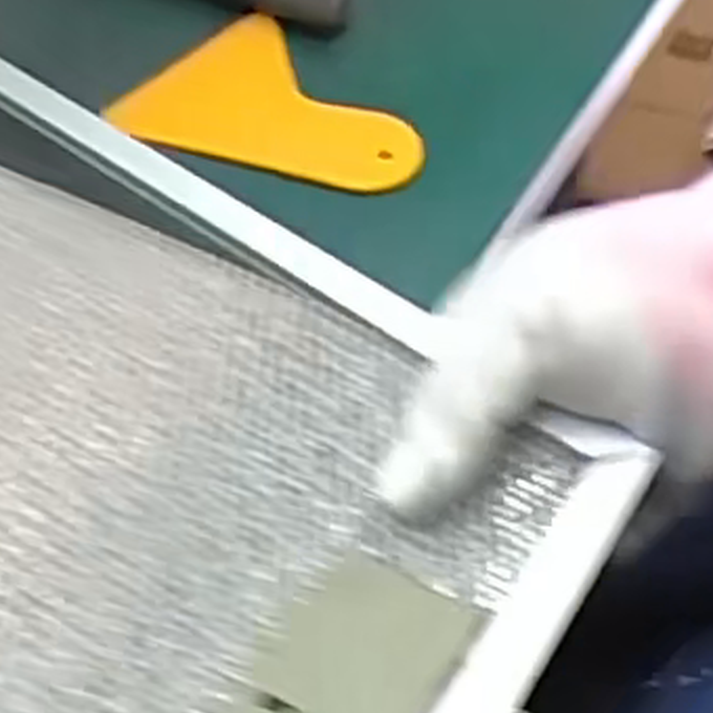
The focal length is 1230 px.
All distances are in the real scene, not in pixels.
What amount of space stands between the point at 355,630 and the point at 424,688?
2.3cm

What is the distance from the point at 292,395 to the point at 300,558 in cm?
4.9

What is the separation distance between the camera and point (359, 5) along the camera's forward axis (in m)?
0.565

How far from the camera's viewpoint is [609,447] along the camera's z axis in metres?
0.309

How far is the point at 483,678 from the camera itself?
0.912 feet

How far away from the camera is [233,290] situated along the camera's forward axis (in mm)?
352

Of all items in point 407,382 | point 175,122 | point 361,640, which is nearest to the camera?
point 361,640

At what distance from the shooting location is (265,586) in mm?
303

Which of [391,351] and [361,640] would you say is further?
[391,351]

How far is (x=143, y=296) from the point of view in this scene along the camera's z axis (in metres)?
0.357

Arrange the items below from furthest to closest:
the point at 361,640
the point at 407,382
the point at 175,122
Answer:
the point at 175,122 > the point at 407,382 > the point at 361,640

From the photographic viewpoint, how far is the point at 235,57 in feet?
1.430

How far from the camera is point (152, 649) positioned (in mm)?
300

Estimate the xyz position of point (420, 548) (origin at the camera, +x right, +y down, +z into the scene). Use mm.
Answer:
(16, 47, 304)

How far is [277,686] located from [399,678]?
1.15 inches

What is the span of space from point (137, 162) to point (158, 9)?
131mm

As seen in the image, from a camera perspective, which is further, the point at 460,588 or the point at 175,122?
the point at 175,122

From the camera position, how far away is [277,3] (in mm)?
466

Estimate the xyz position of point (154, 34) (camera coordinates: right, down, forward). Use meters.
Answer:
(-0.082, -0.131, 0.495)

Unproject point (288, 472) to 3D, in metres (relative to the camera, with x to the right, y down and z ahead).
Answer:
(-0.018, 0.031, 0.323)

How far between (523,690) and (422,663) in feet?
0.075

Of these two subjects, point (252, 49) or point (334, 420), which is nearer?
point (334, 420)
